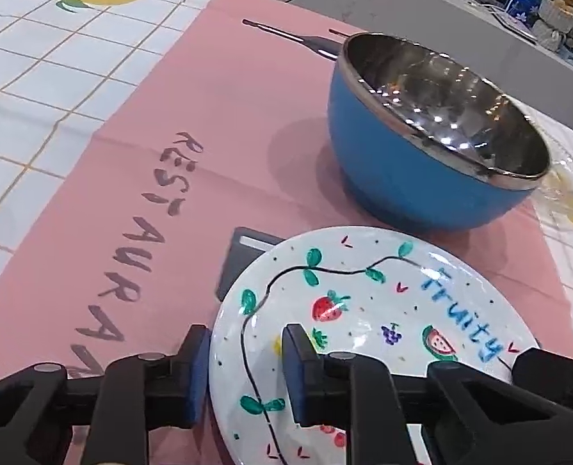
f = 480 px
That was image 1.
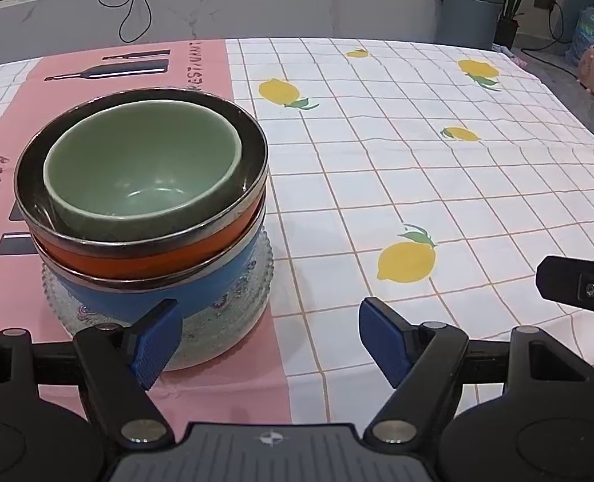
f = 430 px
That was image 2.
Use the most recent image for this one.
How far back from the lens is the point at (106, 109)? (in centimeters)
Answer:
21.4 centimetres.
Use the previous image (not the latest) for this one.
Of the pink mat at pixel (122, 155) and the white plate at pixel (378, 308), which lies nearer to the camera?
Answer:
The white plate.
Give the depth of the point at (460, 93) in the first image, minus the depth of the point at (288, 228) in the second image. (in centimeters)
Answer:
-5.8 centimetres.
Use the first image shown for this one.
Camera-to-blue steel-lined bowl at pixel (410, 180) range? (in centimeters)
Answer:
21.1 centimetres.
